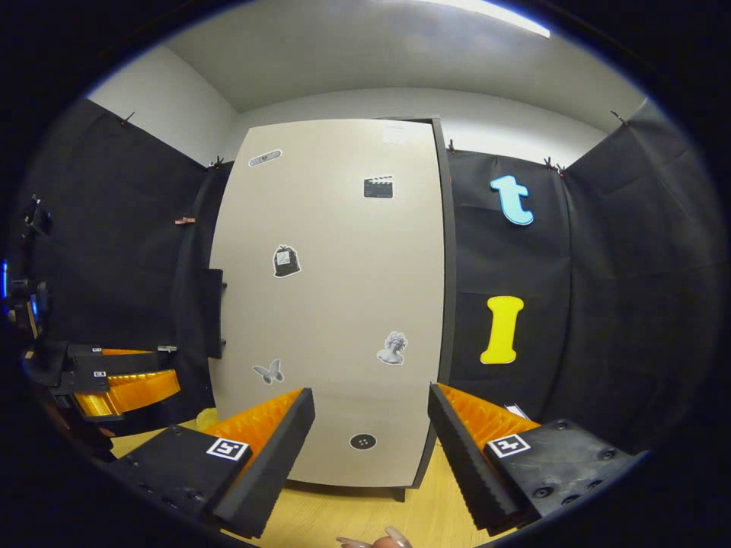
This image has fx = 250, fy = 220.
Q: Tell me the distance from the viewpoint to the surface at (208,208). In m, please. A rough figure will do.
A: ~1.12 m
Q: Which one's nearer, the surface at (501,324) or the surface at (278,404)?
A: the surface at (278,404)
Q: Find which of the surface at (202,175) and the surface at (483,373) lies farther from the camera.
A: the surface at (202,175)
Q: What is the distance between the camera and the surface at (505,291)? In m, please. A rough figure will do.
A: ~0.87 m
Q: Estimate how far from the lens the surface at (182,157) is. In m, please. A rough figure will do.
A: ~0.93 m
